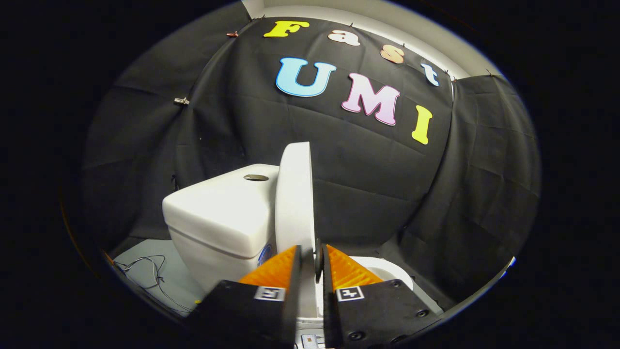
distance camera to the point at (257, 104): 27.7 inches.
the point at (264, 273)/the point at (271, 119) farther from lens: The point at (271, 119).
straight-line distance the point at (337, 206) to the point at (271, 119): 26.1 inches.
